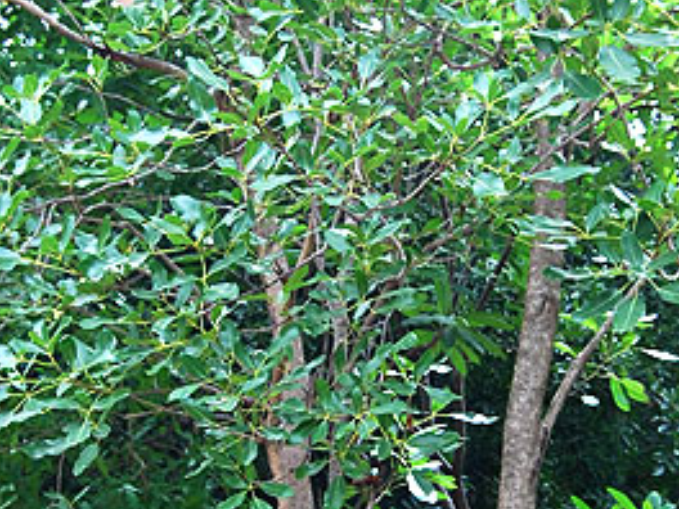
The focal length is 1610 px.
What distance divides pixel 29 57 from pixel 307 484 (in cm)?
282

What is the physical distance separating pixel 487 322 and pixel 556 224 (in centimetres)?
111

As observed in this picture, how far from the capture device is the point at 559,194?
577 cm

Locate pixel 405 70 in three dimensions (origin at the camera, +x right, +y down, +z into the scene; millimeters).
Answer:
(252, -704, 6247)

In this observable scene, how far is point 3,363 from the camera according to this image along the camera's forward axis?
528cm

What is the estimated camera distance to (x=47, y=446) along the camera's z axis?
5.55m

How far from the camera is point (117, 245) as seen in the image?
582 centimetres

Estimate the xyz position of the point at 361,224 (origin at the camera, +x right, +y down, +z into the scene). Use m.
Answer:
(0.08, -0.10, 5.56)

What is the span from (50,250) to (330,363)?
114 cm

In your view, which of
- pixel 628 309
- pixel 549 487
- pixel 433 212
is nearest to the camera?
pixel 628 309

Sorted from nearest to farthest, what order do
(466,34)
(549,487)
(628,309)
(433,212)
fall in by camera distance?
(628,309) < (466,34) < (433,212) < (549,487)

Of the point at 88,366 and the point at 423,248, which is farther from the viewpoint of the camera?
the point at 423,248

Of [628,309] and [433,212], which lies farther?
[433,212]

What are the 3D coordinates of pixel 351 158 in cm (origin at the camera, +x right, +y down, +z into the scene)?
(4, -32, 545)

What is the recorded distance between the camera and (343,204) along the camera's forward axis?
5.55 metres

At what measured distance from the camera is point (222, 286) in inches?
206

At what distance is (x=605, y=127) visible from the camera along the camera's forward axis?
5679mm

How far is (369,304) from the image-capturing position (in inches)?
211

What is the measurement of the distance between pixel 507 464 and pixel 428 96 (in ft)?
5.01

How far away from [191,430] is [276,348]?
2720 millimetres

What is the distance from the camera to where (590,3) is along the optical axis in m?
4.79

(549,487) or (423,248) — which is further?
(549,487)

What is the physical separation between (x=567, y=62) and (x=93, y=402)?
6.24 feet
